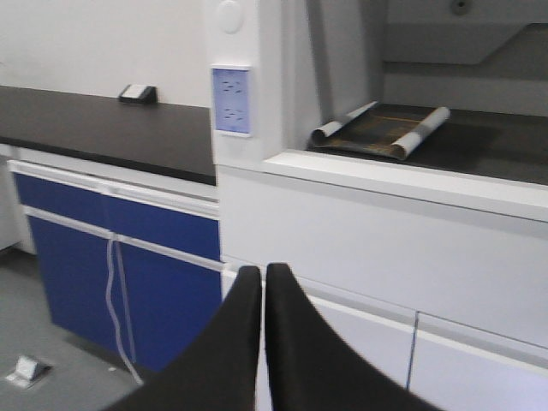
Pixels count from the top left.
Prompt: If I'm looking through this camera, how far away is the point at (372, 45)? Give it in centimeters. Number only.
Response: 112.9

Prompt: If I'm looking through this camera, how far away is the point at (131, 52)? Give it in centimeters. Number only.
Response: 155.1

Prompt: If I'm looking through this camera, how far away is the point at (364, 112)? Give it in centimeters. Number only.
Response: 89.1

Prompt: If I'm looking through this camera, how far away is the point at (114, 35)? Give it in centimeters. Number only.
Response: 156.1

Prompt: If I'm looking through this camera, how far away is the point at (243, 187)? Give it in centimeters. Number only.
Response: 72.3

Prompt: If I'm looking through this camera, how far away is the point at (245, 42)? Give it in centimeters. Number only.
Response: 63.1

Prompt: Measure the straight-line distance from the point at (114, 35) to the point at (131, 52). Give it in centimeters. Number only.
Response: 9.3

Prompt: Under 30 centimetres from the camera, the point at (306, 102)? (Y/N)
Response: N

